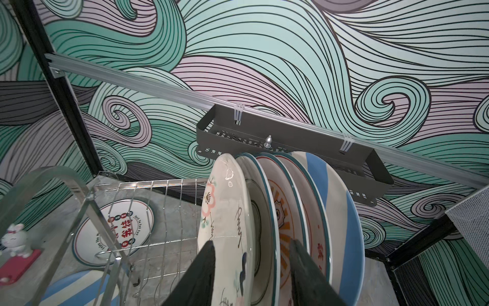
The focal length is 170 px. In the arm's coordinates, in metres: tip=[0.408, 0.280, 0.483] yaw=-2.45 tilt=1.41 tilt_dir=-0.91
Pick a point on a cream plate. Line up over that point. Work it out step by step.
Cream plate: pixel (226, 214)
Going straight down, the gripper lands at: (234, 295)
Error right in the picture ≈ -0.013 m
Error up in the picture ≈ 0.066 m
Picture right, in the arm's axes = (cos(yaw), sin(yaw)) = (cos(-2.45), sin(-2.45)) = (-0.770, -0.638)
Picture up, in the arm's axes = (-sin(yaw), cos(yaw)) = (0.638, -0.770)
Move = error right * picture right + error up * picture up = -0.013 * (-0.770, -0.638) + 0.066 * (0.638, -0.770) = (0.052, -0.043) m
New position = tip + move = (0.408, 0.280) + (0.052, -0.043) = (0.460, 0.237) m
Distance to move = sqrt(0.052^2 + (-0.043)^2) = 0.067 m
Lined up already (within 0.02 m)? 0.067 >= 0.02, so no
